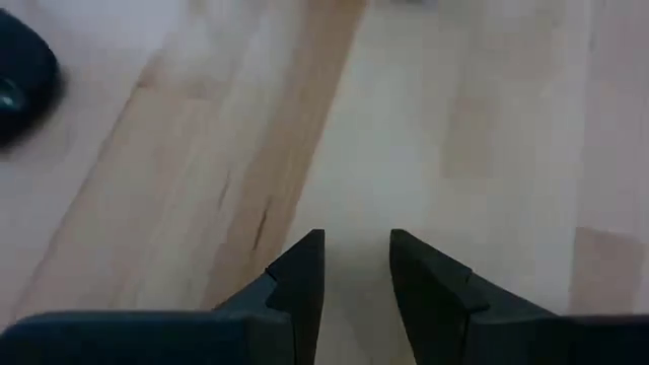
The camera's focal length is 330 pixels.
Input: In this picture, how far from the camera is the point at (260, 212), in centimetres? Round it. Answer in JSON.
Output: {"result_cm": 12}
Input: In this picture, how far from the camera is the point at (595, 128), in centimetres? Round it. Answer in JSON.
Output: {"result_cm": 12}
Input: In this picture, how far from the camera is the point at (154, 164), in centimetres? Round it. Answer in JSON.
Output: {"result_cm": 14}
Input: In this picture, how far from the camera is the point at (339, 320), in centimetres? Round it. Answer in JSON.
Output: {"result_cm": 11}
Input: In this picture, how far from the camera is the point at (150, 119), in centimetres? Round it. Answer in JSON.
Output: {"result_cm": 14}
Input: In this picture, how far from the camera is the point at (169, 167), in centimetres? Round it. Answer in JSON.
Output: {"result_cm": 13}
